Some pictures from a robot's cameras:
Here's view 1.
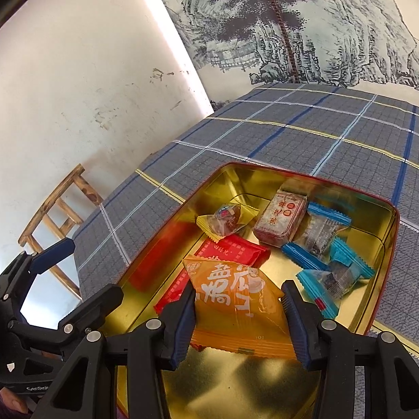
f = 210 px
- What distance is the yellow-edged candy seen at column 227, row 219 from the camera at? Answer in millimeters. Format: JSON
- {"estimate_mm": 195}
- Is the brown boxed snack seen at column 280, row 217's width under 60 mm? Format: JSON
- {"estimate": true}
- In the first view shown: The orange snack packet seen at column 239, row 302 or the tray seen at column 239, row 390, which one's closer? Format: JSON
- {"estimate": "orange snack packet"}
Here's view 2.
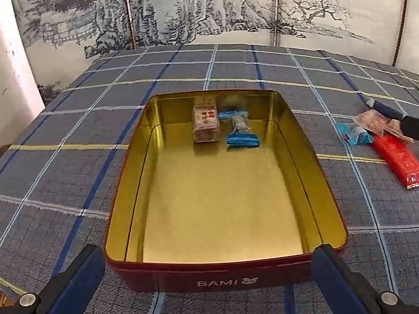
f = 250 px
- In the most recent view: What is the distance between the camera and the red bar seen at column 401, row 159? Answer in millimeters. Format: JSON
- {"estimate_mm": 260}
